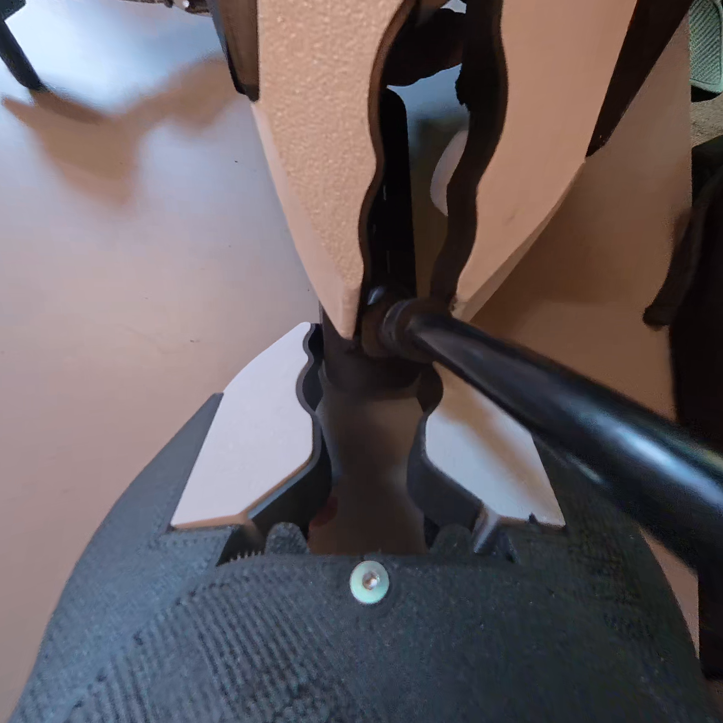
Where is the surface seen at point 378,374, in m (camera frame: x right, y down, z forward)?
(0.006, 0.004, 0.116)

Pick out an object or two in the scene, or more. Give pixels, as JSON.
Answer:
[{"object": "thick black power cord", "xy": [573, 423]}]

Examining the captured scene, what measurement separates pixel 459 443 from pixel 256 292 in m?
0.11

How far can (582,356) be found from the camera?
0.17 m

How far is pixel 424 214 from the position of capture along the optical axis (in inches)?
6.30

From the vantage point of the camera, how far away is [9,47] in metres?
0.12

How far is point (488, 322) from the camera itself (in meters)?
0.16

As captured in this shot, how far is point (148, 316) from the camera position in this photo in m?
0.14

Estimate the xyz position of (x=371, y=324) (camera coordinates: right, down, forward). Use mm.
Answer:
(3, -10, 84)

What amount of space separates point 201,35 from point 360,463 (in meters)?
0.21

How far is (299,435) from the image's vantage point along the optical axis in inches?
3.17

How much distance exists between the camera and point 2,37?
0.394 feet

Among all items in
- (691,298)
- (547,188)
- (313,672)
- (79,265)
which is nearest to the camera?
(313,672)

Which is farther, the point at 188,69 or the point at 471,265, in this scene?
the point at 188,69

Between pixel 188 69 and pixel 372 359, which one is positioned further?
pixel 188 69

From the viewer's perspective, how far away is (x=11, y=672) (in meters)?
0.12

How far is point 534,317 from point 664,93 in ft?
0.54

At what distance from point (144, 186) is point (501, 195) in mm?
147
